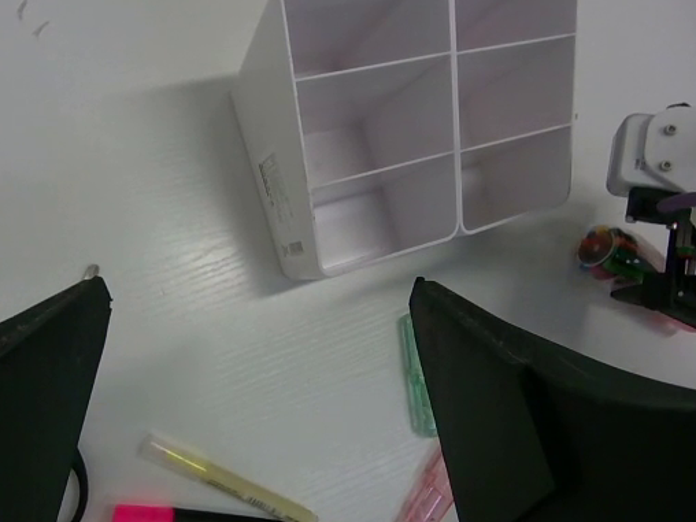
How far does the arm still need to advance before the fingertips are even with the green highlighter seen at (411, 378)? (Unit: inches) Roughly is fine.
3 in.

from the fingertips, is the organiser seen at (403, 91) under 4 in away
No.

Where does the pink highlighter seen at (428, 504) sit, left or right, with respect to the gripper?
Right.

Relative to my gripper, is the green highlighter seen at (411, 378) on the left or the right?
Right.

